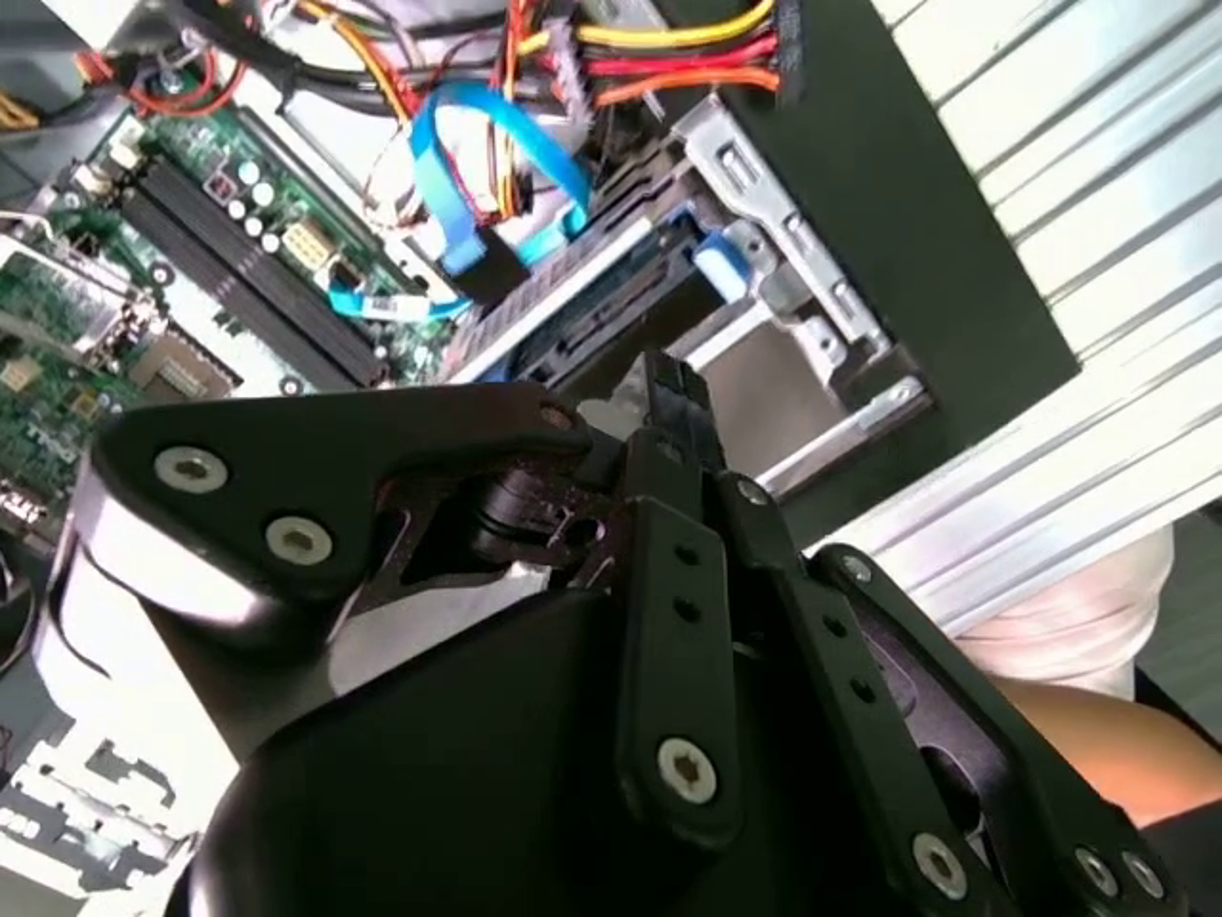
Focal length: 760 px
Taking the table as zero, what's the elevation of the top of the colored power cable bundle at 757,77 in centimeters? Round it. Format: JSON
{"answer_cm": 18}
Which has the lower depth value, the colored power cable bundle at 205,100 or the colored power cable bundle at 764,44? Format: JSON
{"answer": "colored power cable bundle at 764,44"}
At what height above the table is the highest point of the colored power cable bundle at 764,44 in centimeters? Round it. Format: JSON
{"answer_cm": 18}
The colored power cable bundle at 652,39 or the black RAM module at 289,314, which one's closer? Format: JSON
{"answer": "colored power cable bundle"}
